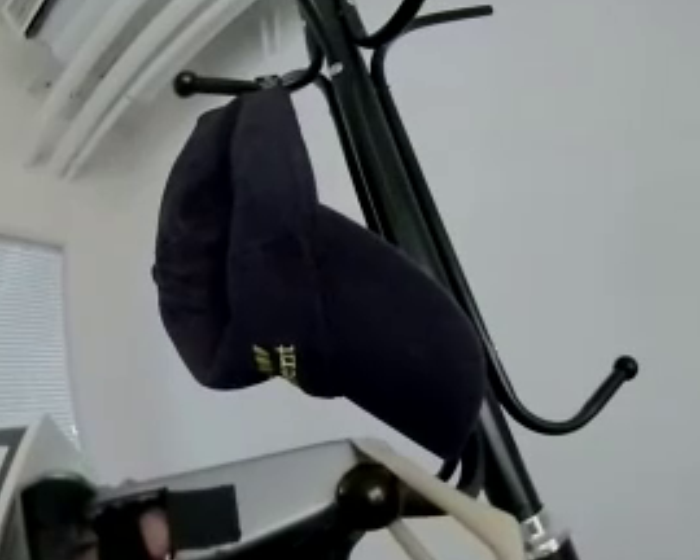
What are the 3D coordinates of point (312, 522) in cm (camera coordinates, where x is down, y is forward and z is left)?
(7.7, 11.9, 1.7)

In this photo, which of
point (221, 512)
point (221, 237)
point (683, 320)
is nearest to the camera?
point (221, 512)

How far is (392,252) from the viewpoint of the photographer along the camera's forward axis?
19.2 cm

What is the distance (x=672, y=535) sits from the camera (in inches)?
15.55

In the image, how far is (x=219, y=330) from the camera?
227 mm

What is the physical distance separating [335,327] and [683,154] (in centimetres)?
64.4

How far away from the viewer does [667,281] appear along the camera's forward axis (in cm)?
46.7

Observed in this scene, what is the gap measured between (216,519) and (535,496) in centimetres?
17.8

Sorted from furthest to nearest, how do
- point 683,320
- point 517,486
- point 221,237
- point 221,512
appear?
point 683,320 > point 221,237 > point 517,486 > point 221,512

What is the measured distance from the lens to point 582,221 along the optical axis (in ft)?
1.753

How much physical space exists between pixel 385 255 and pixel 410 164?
125 millimetres

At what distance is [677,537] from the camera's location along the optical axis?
390 mm

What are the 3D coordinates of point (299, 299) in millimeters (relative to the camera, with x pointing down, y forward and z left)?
(9, 196, 24)

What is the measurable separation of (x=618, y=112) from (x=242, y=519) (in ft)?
2.344

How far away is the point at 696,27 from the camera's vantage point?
0.500m

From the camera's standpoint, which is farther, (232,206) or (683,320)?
(683,320)

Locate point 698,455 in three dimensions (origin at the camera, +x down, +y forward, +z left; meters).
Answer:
(0.264, 0.402, -0.531)

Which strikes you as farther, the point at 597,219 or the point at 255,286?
the point at 597,219

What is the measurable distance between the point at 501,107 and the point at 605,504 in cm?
68.2

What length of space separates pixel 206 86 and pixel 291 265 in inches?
8.25

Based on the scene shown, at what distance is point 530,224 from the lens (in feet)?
1.853

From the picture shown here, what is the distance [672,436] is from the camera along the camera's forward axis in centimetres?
42.6
